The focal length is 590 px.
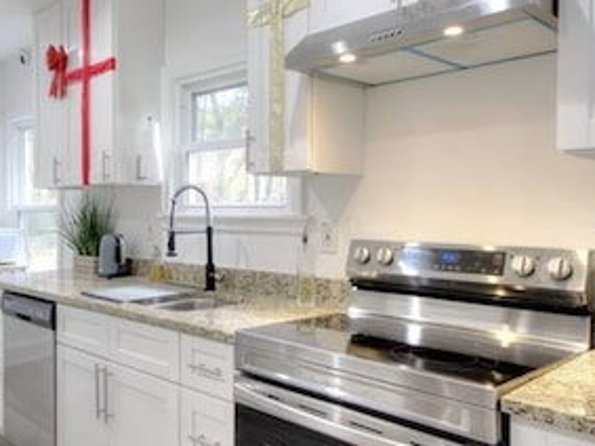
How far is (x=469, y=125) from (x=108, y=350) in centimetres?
159

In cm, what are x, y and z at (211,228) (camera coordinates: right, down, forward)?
(-43, 3, 280)

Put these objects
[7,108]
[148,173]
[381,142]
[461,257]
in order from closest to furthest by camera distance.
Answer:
[461,257] < [381,142] < [148,173] < [7,108]

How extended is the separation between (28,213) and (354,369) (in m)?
3.83

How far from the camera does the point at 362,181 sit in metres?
2.35

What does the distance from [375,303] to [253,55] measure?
1040 millimetres

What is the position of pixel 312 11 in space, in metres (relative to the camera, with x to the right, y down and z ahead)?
(0.04, -0.73, 2.06)

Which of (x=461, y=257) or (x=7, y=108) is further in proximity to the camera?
(x=7, y=108)

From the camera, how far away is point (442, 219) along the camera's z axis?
2.13m

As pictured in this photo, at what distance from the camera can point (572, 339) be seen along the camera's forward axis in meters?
1.71

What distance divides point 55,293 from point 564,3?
2.19 m

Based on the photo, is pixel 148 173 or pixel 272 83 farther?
pixel 148 173

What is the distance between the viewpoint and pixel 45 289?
2.67 metres

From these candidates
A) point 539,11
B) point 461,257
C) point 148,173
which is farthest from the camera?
point 148,173

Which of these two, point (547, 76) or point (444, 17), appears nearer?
point (444, 17)

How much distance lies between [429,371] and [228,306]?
109 cm

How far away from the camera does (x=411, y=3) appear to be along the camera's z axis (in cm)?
178

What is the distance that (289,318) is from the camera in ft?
6.83

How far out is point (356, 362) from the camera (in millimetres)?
1491

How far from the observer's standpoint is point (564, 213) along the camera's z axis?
1884mm

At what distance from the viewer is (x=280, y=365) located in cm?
166

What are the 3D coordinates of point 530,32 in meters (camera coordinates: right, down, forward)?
(0.64, -0.53, 1.73)

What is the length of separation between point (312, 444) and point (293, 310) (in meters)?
0.75
